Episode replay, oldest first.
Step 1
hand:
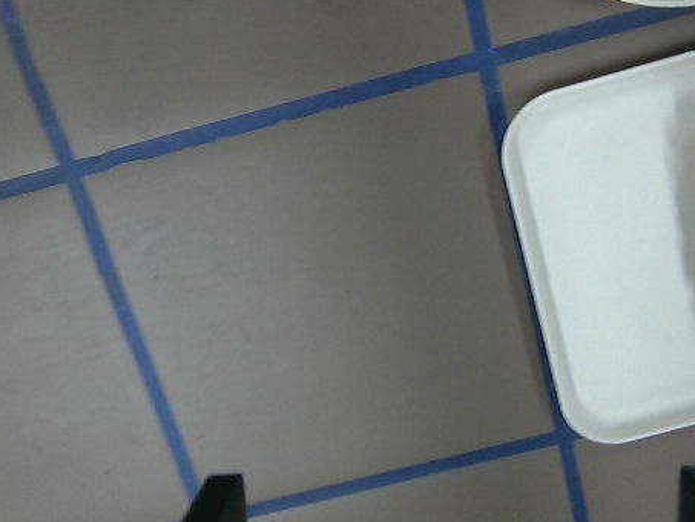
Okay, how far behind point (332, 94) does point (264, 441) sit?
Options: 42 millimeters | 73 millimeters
73 millimeters

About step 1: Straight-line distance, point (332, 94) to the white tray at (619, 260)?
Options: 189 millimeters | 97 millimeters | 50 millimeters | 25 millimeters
189 millimeters

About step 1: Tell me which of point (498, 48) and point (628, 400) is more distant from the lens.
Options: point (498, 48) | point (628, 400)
point (628, 400)

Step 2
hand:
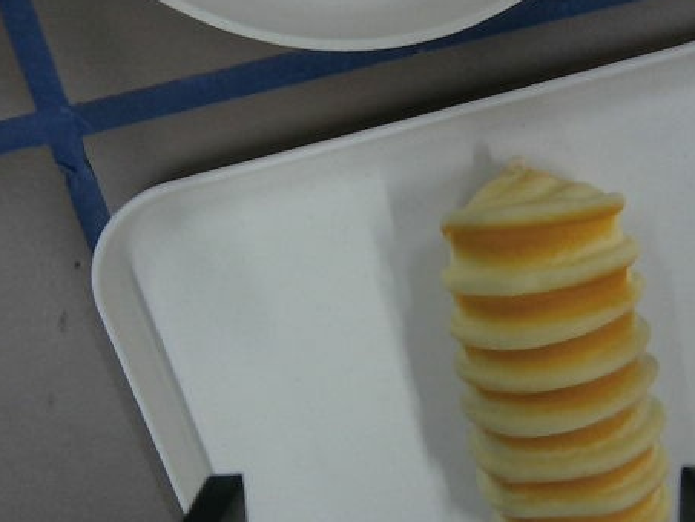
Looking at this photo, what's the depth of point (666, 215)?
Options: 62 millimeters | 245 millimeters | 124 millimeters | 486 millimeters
245 millimeters

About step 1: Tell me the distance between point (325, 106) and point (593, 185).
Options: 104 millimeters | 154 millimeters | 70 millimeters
154 millimeters

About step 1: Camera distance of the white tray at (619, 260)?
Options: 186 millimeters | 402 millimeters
402 millimeters

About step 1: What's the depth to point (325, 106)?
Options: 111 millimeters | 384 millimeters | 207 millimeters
384 millimeters

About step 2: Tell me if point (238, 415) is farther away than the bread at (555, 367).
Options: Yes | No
Yes

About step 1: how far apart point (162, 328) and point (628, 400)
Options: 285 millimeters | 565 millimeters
285 millimeters

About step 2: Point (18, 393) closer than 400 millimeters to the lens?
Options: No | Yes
Yes

